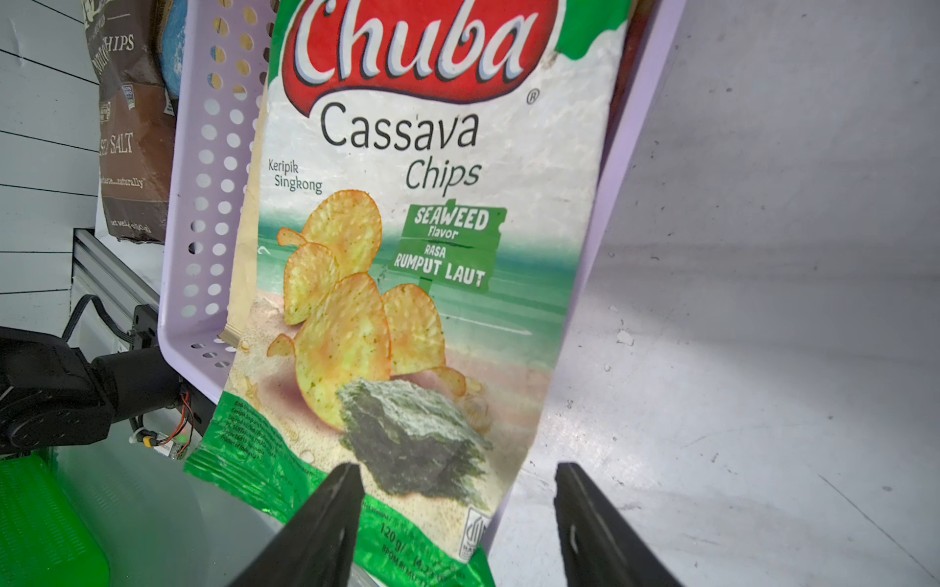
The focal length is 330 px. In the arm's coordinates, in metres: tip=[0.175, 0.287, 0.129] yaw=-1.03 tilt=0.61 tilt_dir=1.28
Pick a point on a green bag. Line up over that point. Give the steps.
Green bag: at (407, 243)
Where the gripper would land: (540, 378)
Error right in the picture ≈ -0.046 m
Error up in the picture ≈ 0.069 m
Picture right, in the arm's axes = (cos(yaw), sin(yaw)) = (cos(-1.03), sin(-1.03)) = (0.515, -0.857)
Picture up, in the arm's axes = (-sin(yaw), cos(yaw)) = (0.857, 0.515)
Move = error right × picture right + error up × picture up = -0.046 × (0.515, -0.857) + 0.069 × (0.857, 0.515) = (0.035, 0.075) m
Goal = tip + move = (0.175, 0.287) + (0.035, 0.075) = (0.210, 0.362) m
Length of the move = √(0.035² + 0.075²) = 0.083 m
Lined up to begin with (within 0.02 m)? 0.083 ≥ 0.02, so no
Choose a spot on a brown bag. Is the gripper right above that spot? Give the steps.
Brown bag: at (133, 142)
Where the gripper would land: (540, 378)
Error right in the picture ≈ -0.388 m
Error up in the picture ≈ 0.179 m
Picture right, in the arm's axes = (cos(yaw), sin(yaw)) = (cos(-1.03), sin(-1.03)) = (0.515, -0.857)
Picture up, in the arm's axes = (-sin(yaw), cos(yaw)) = (0.857, 0.515)
Move = error right × picture right + error up × picture up = -0.388 × (0.515, -0.857) + 0.179 × (0.857, 0.515) = (-0.046, 0.425) m
Goal = tip + move = (0.175, 0.287) + (-0.046, 0.425) = (0.129, 0.712) m
Length of the move = √((-0.046)² + 0.425²) = 0.427 m
Lined up (within 0.02 m)? 0.427 ≥ 0.02, so no
